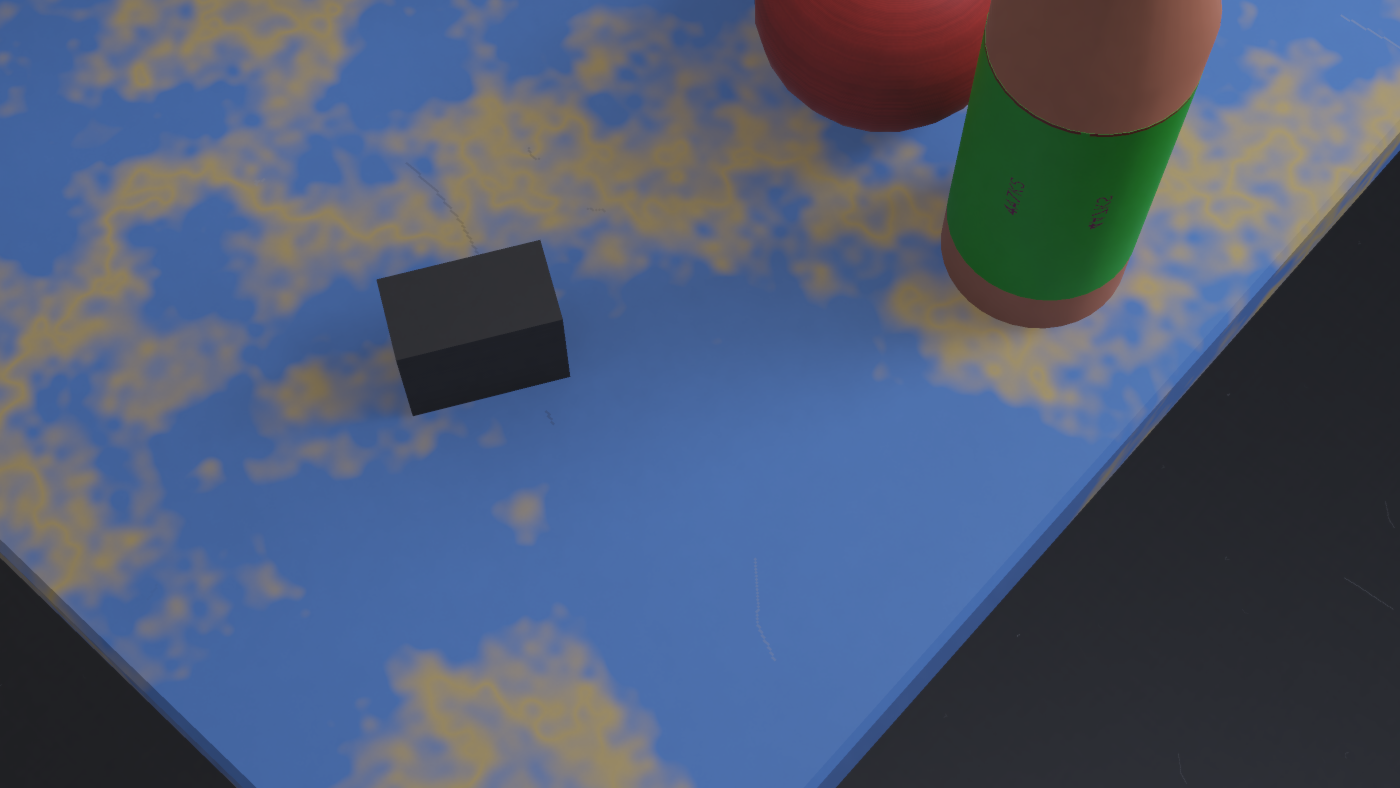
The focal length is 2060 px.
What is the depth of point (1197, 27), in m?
0.41
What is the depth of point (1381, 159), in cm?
54.6
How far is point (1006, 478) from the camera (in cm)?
49.4
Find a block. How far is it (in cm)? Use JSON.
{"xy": [475, 327], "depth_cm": 47.7}
